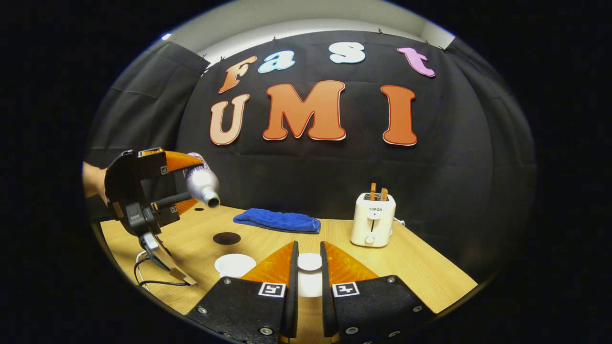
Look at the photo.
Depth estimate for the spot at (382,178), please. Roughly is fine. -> 56 cm
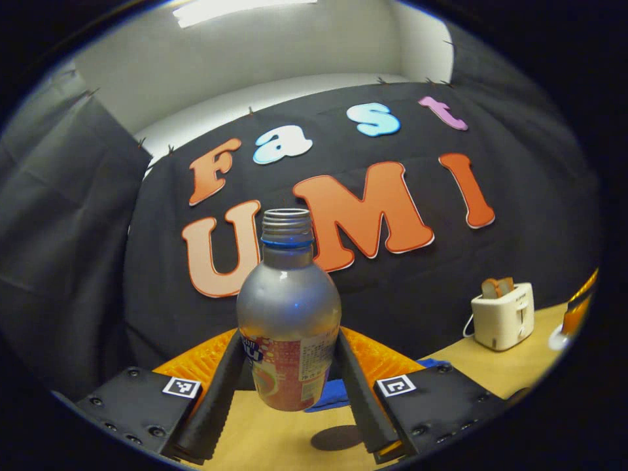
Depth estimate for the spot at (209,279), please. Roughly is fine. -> 54 cm
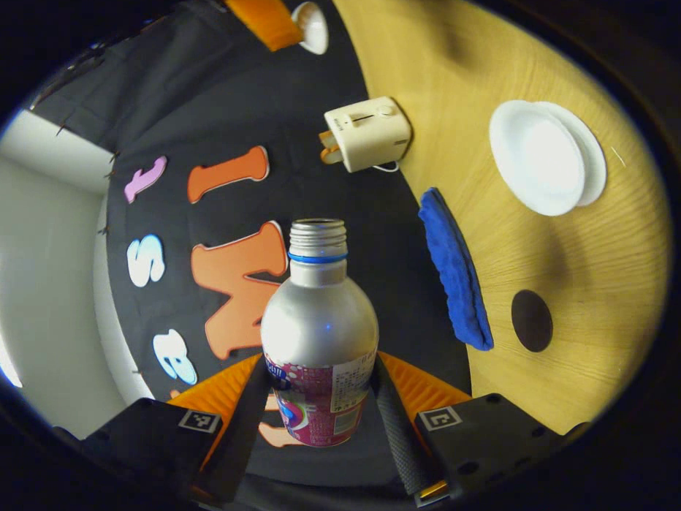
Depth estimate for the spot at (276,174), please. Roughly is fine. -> 62 cm
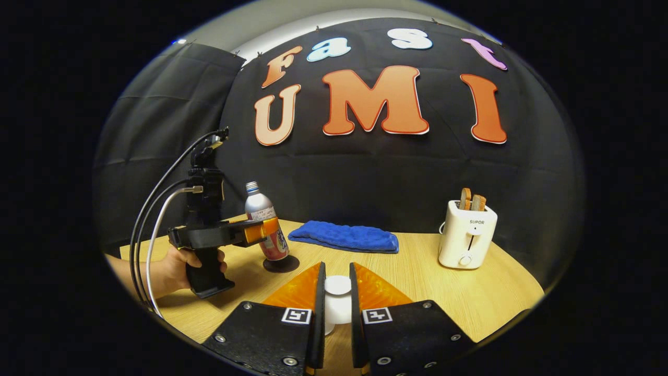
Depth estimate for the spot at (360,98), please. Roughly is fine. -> 52 cm
